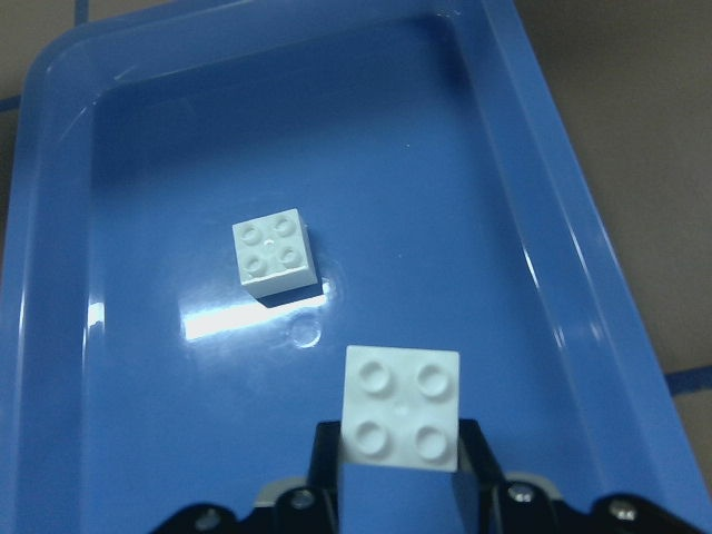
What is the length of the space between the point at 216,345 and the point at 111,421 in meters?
0.058

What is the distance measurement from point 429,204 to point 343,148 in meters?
0.057

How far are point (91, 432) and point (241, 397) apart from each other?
0.072 meters

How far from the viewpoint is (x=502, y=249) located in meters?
0.241

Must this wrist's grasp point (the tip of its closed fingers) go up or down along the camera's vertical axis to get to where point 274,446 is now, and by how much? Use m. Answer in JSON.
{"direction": "down", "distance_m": 0.020}

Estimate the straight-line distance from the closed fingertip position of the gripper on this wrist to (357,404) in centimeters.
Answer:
2.9

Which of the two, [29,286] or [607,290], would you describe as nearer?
[607,290]

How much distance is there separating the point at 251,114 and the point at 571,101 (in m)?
0.171

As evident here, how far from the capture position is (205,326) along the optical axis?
0.812 feet

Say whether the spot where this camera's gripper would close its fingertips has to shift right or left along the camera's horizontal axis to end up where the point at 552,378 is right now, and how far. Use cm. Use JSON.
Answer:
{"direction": "right", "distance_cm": 7.0}

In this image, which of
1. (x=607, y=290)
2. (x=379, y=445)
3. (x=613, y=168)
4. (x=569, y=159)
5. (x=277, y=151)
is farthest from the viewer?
(x=277, y=151)

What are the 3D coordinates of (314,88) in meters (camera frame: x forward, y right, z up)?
(0.291, -0.025, 0.100)

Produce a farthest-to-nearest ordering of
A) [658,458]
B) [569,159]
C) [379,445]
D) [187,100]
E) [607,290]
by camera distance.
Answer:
[187,100] > [569,159] > [607,290] > [658,458] > [379,445]

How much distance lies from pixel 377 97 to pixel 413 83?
21 millimetres

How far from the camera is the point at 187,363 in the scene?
0.242 metres

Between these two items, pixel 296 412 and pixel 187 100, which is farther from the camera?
pixel 187 100

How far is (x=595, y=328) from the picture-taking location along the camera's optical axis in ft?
0.653

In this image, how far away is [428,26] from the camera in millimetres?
295

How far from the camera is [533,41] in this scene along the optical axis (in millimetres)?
283

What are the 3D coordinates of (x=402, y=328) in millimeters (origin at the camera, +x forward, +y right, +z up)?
(233, 20, -28)

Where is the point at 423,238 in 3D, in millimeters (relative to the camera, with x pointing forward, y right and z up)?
(248, 31, 14)

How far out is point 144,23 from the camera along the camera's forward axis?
288mm

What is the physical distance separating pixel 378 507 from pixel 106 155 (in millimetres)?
237

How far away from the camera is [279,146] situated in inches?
11.01

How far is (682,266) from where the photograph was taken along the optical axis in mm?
228

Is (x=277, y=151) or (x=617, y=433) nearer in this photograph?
(x=617, y=433)

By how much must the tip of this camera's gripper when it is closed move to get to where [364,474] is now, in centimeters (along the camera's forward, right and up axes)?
(5.4, -0.9, -2.8)
